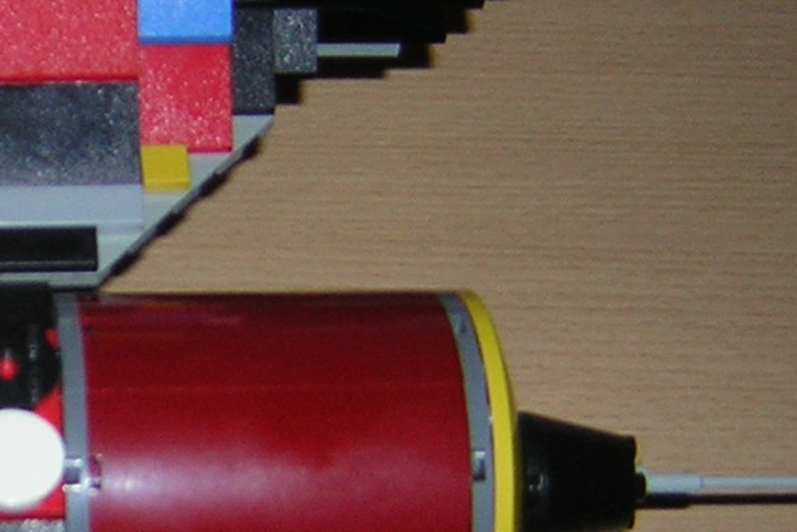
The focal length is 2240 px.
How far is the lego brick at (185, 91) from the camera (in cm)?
38.1
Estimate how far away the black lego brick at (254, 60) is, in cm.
39.0
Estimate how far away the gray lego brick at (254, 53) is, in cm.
39.0
